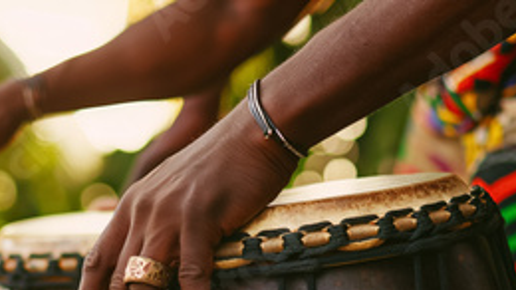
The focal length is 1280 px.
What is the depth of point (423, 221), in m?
0.943
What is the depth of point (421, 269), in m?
0.945
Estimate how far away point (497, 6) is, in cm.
89.4
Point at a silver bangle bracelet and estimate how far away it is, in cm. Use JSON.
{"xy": [268, 122], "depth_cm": 92.6}
